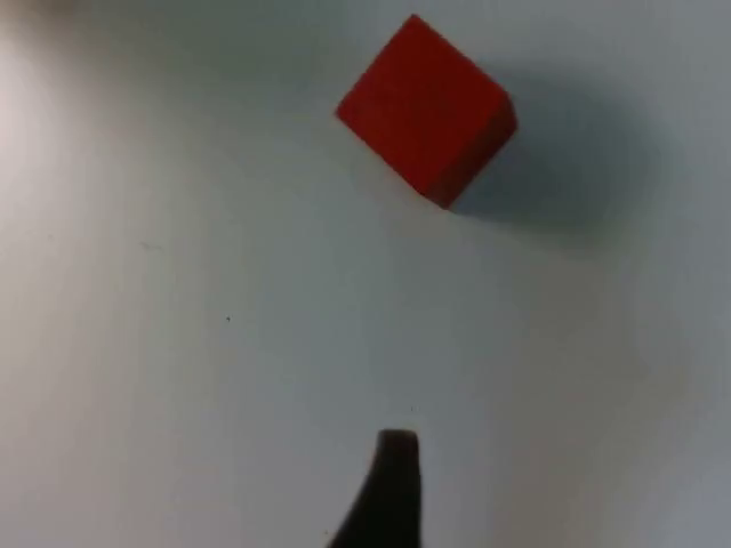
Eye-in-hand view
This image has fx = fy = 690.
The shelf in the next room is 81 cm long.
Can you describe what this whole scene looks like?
A red block sits on a plain, pale surface, casting a soft shadow to its right. A dark, blurry shape, probably part of the gripper, pokes in from the bottom edge. The surface is otherwise nearly bare, with a few tiny specks and marks.
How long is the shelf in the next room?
81 cm
Report the depth value at the point at (254, 345). Give it in cm. A rough figure will do. Return JSON.
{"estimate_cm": 33}
Taking 70 cm as the threshold, is the point at (487, 327) beyond it from the camera? Return JSON.
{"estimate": false}
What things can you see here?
I can see a red block, a pale surface with a few tiny specks, and a dark, blurry shape at the bottom edge that is probably part of the gripper.
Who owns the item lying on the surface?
I can't tell who owns it from the photo.
Compared with the point at (207, 344), is the cube at (425, 109) closer to the camera? Return JSON.
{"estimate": true}
